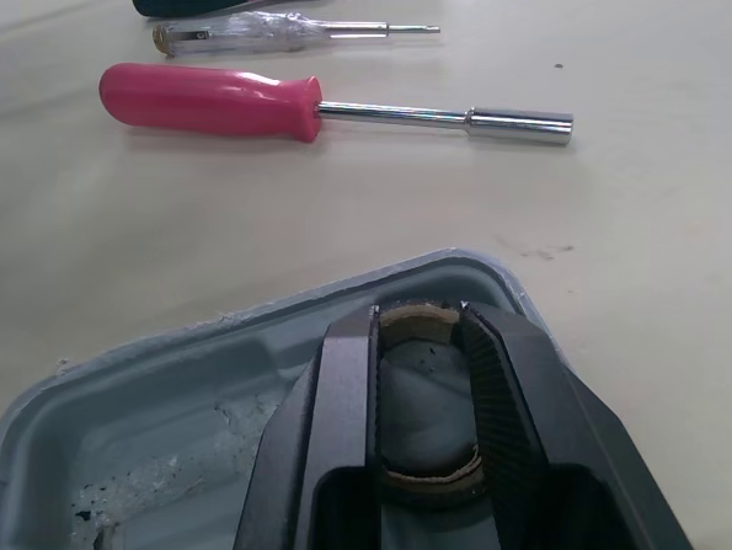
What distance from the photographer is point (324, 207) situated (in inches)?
6.39

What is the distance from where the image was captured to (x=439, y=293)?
4.54 inches

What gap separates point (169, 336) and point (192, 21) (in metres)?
0.18

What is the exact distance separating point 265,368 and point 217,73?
0.379ft

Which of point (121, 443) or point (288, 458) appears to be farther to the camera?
point (121, 443)

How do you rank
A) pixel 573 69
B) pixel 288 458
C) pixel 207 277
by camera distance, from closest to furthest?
1. pixel 288 458
2. pixel 207 277
3. pixel 573 69

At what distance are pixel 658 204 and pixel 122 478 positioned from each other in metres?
0.17

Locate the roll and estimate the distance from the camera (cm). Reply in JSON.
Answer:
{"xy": [431, 478], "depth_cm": 9.1}

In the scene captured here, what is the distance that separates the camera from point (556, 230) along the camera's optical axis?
0.14m

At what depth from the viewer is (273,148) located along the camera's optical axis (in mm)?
182

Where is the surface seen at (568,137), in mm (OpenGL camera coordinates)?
(67, 46, -159)

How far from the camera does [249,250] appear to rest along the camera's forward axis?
0.16m

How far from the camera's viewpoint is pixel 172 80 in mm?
177

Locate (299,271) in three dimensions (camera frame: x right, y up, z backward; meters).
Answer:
(-0.020, 0.001, -0.148)

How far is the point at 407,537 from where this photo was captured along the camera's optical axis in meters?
0.09

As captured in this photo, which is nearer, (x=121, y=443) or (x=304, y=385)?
(x=304, y=385)

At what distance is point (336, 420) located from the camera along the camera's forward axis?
64 mm

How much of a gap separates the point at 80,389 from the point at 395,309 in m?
0.07
